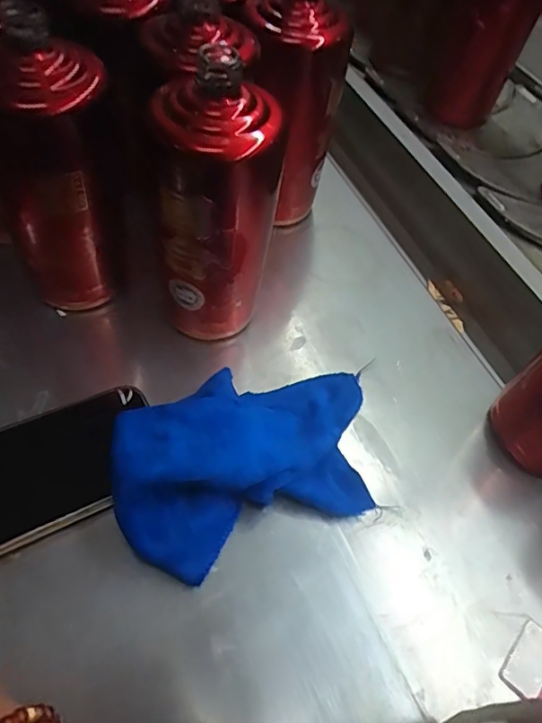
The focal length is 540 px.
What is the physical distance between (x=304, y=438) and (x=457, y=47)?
0.434m

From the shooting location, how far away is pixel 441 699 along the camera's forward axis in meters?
0.291

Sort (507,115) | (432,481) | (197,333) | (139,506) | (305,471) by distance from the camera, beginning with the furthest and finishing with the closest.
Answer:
(507,115) > (197,333) > (432,481) > (305,471) > (139,506)

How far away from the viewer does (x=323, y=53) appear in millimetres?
374

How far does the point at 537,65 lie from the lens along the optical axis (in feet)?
2.099

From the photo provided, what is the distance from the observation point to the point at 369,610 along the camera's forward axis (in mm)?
317

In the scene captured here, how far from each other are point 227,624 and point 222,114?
0.284m

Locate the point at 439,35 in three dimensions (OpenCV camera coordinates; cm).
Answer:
(17.2, -33.3, 54.7)

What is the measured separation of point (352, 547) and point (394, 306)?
208mm

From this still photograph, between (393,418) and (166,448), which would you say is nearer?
(166,448)

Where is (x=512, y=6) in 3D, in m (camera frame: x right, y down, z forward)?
(0.210, -0.308, 0.465)

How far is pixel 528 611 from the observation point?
32.5 cm

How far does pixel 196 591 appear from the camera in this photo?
31.0 centimetres

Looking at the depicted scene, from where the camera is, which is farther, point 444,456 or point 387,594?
point 444,456

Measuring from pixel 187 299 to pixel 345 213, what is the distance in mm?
195

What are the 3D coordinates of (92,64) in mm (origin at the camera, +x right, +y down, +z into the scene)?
(-103, -171, 308)

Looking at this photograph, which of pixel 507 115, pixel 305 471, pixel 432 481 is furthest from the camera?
pixel 507 115

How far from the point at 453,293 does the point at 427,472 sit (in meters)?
0.202

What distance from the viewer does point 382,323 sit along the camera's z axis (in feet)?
1.461

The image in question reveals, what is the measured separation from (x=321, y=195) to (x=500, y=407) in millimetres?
247

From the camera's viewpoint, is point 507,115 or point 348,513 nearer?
point 348,513

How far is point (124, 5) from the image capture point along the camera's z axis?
0.332 meters

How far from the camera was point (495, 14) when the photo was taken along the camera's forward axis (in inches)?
18.82
